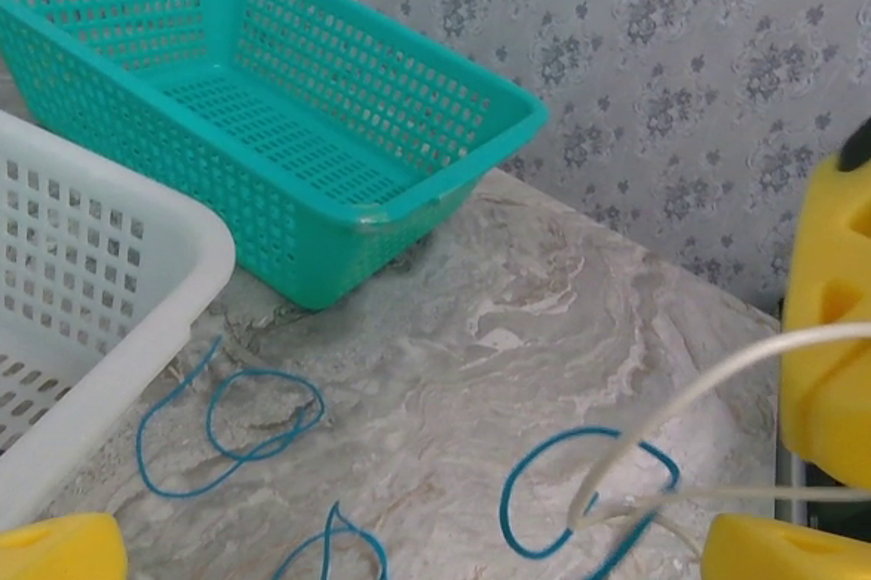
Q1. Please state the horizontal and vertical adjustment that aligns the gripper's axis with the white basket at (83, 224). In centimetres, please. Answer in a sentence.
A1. Move 14.3 cm to the left and 0.4 cm up to align with the white basket.

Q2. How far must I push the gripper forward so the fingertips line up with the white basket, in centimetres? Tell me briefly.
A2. Approx. 17.6 cm.

